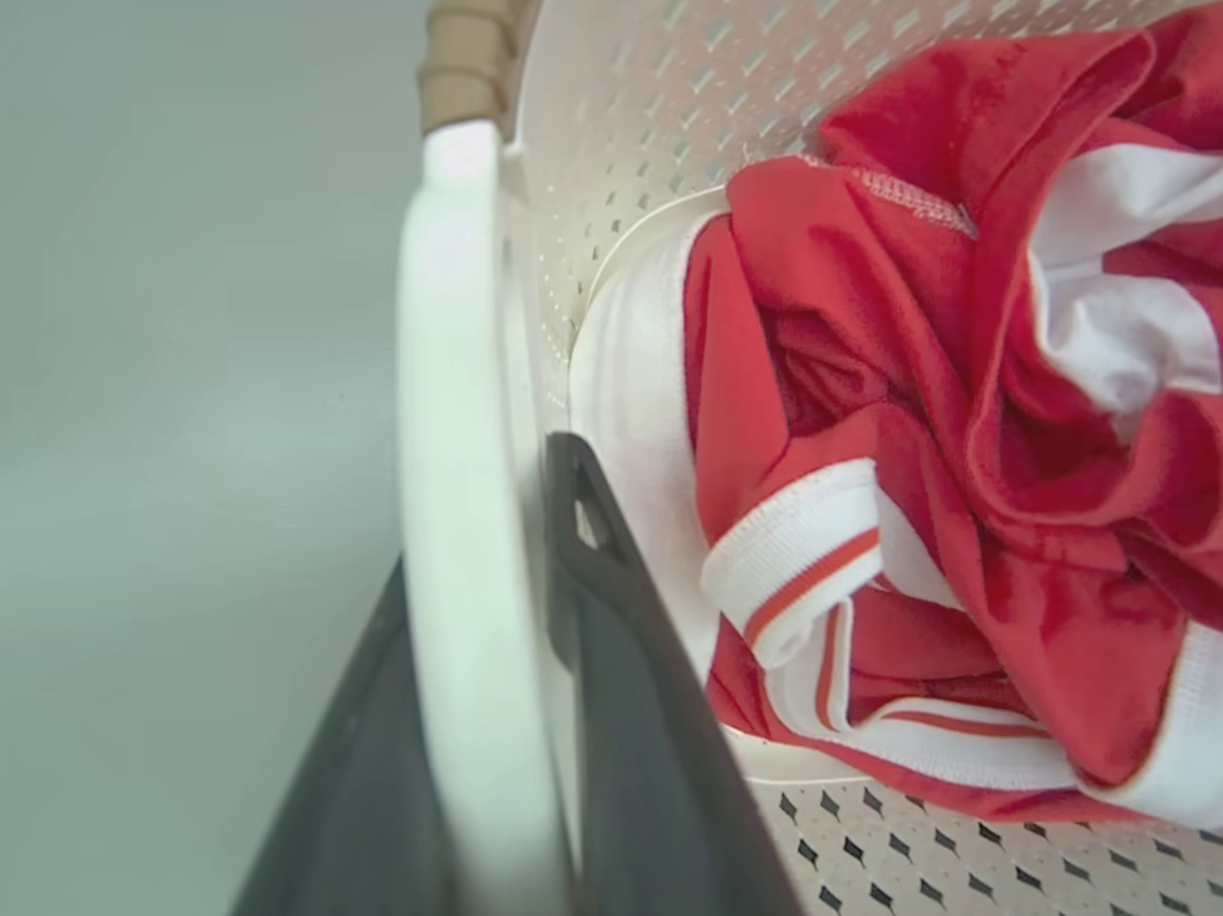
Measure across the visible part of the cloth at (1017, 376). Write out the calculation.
Physical size ≈ 17.1 cm
Opposite edges: (1017, 40), (1017, 815)
Size in the image = 815 - 40 = 775 px
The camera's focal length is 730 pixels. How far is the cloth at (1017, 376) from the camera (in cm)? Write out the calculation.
Distance = focal length × physical size / size in the image = 730 × 17.1 / 775 = 16.1 cm
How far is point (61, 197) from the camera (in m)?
0.343
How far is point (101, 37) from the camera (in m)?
0.350
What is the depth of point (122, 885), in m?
0.276
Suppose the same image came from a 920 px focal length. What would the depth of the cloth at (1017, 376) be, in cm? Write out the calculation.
Distance = focal length × physical size / size in the image = 920 × 17.1 / 775 = 20.3 cm
